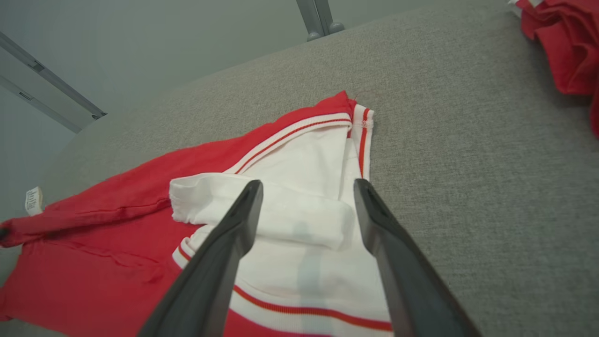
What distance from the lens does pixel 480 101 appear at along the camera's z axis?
15.8 centimetres

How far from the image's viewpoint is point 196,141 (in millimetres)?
267

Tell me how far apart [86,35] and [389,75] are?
91.9 centimetres

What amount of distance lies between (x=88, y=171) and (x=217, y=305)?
43.6cm

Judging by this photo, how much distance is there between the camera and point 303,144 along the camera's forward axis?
6.60 inches

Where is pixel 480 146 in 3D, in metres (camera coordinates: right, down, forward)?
(0.113, -0.013, 0.142)

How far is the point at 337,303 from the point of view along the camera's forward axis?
0.370 feet

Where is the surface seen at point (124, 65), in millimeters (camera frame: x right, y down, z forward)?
(-581, -340, 744)

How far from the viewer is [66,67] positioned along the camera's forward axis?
775 millimetres

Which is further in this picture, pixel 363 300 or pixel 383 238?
pixel 363 300

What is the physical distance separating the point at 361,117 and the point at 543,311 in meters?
0.14

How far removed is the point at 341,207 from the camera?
136 mm

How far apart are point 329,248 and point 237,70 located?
314 millimetres

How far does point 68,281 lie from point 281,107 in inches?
10.57

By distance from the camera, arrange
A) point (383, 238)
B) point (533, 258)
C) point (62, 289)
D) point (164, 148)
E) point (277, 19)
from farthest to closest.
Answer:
point (277, 19)
point (164, 148)
point (62, 289)
point (533, 258)
point (383, 238)

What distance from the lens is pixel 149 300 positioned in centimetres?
16.4

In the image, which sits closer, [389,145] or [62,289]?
[389,145]

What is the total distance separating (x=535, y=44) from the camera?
16.7 centimetres

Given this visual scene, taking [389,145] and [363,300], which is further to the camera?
[389,145]

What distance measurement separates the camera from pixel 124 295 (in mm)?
177

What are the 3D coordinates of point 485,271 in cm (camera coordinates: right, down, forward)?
(9.2, 5.1, 11.1)

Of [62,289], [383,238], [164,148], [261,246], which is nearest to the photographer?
[383,238]

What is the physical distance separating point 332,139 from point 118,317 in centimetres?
20.8
